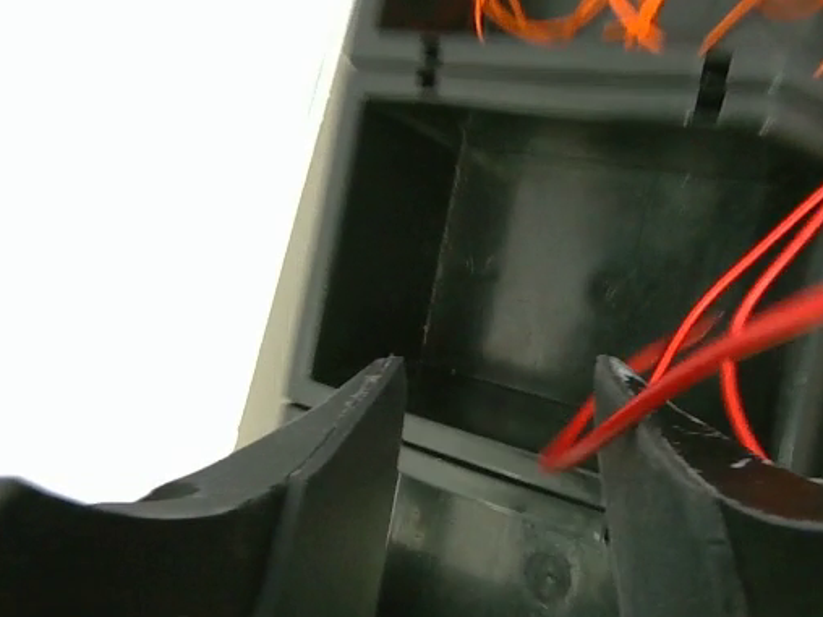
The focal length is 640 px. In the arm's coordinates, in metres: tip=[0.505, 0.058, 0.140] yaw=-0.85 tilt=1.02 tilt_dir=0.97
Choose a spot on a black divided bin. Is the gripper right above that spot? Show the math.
Black divided bin: at (509, 243)
Going straight down, the gripper lands at: (606, 365)
Gap right in the picture ≈ -0.041 m
Gap up in the picture ≈ 0.052 m
Picture right, in the arm's axes = (cos(yaw), sin(yaw)) = (cos(-0.85), sin(-0.85)) = (0.660, -0.751)
Picture up, in the arm's axes = (-sin(yaw), cos(yaw)) = (0.751, 0.660)
Move = gap right × picture right + gap up × picture up = -0.041 × (0.660, -0.751) + 0.052 × (0.751, 0.660) = (0.012, 0.065) m
Goal = tip + move = (0.505, 0.058) + (0.012, 0.065) = (0.517, 0.123) m
Distance to move = √(0.012² + 0.065²) = 0.066 m
Lined up (within 0.02 m)? 0.066 ≥ 0.02, so no
